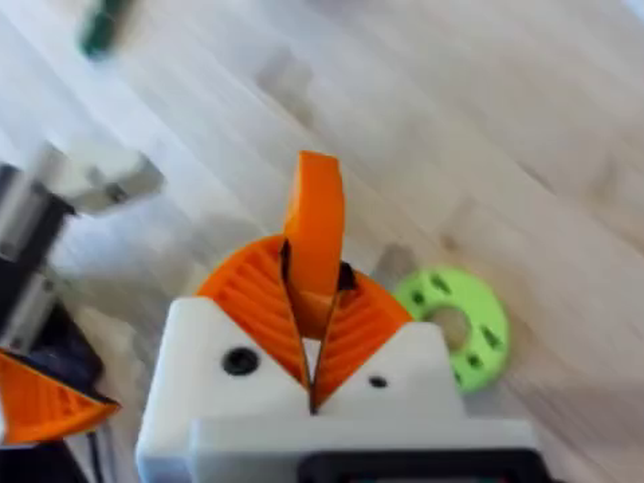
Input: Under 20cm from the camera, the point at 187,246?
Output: no
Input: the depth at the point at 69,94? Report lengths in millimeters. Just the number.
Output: 541
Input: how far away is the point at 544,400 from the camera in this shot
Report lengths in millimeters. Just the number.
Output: 367
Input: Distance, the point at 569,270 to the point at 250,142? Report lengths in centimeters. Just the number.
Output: 30.4
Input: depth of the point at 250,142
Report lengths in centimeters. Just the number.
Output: 48.1
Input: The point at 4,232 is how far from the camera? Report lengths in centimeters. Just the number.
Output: 29.2
